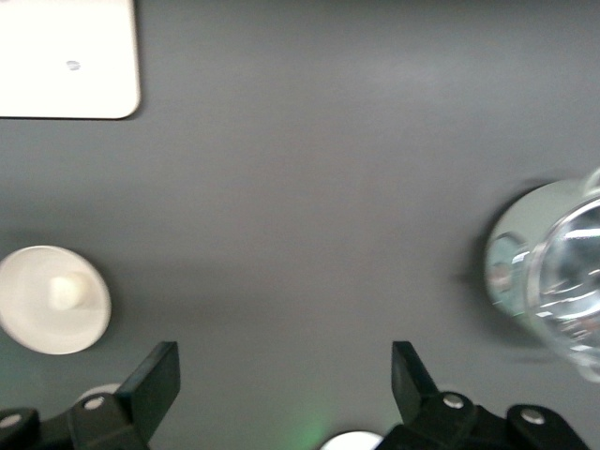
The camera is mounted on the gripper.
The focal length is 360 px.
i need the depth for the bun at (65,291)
About 23.2 inches
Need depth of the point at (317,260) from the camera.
About 23.9 inches
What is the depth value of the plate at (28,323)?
About 24.9 inches
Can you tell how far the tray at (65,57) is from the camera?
About 21.7 inches
